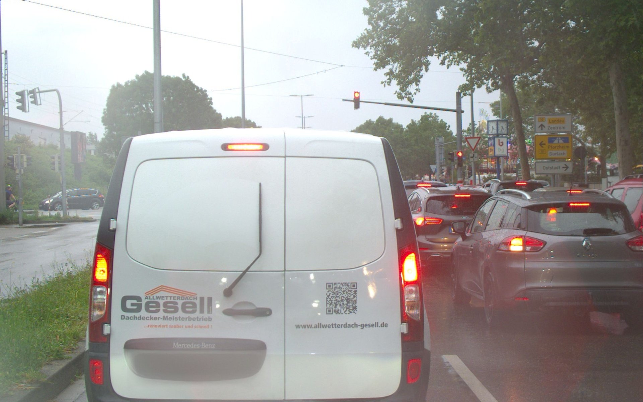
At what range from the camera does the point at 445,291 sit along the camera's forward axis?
218 inches

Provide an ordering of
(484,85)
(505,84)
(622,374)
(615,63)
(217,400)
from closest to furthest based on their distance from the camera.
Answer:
(217,400), (622,374), (615,63), (505,84), (484,85)

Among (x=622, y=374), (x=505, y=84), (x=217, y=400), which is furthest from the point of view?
(x=505, y=84)

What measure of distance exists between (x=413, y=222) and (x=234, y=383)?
1162 mm

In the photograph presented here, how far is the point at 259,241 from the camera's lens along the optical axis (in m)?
5.49

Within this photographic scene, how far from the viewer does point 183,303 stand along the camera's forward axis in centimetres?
551

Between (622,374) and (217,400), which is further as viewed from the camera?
(622,374)

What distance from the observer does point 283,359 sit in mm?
5459

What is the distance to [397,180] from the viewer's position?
5.56m

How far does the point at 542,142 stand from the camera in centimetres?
4330

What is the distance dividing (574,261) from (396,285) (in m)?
6.25

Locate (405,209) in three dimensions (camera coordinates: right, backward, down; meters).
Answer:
(0.42, -5.61, 0.06)

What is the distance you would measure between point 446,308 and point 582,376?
621 cm

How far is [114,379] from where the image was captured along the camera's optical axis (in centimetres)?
540

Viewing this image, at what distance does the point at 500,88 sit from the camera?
5445 centimetres

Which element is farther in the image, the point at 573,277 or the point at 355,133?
the point at 573,277

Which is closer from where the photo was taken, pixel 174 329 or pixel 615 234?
pixel 174 329

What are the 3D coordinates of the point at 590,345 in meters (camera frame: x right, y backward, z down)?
(2.65, -11.23, 1.44)

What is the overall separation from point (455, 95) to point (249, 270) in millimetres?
39251

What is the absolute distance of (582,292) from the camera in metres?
11.3

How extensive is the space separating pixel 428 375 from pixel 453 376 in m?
0.14

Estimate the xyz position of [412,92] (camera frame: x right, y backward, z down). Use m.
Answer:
(4.24, -52.06, -4.72)

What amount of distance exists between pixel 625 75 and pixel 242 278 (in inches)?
1136
